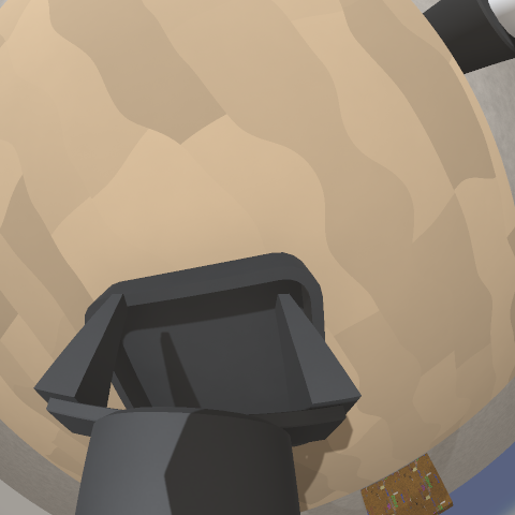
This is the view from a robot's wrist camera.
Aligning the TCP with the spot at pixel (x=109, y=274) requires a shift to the left.
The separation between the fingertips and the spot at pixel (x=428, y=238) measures 17.0 cm.
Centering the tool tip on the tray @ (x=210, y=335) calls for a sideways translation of 0.4 cm to the right.
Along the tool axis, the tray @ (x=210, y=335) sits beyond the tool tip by 2.1 cm.
